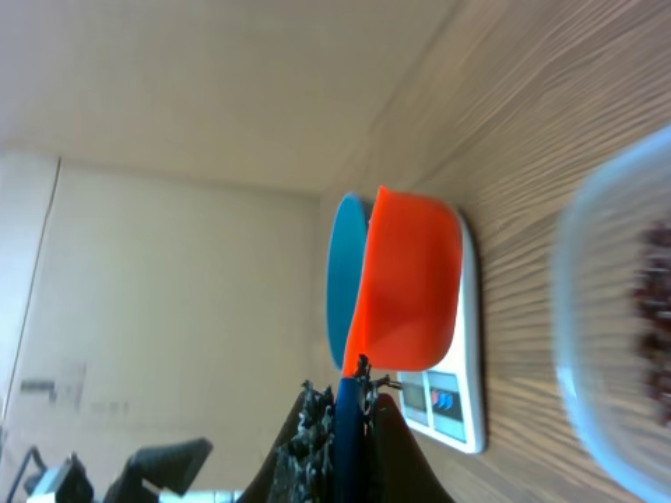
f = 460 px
[request] What's the depth to point <157, 389>?
[reply] about 110.2 cm
[request] checking depth order, point <210, 340> or point <601, 211> nearer the camera?
[reply] point <601, 211>
[request] Point <148, 37> is it farther from camera than point <185, 242>? Reply YES or NO.
[reply] NO
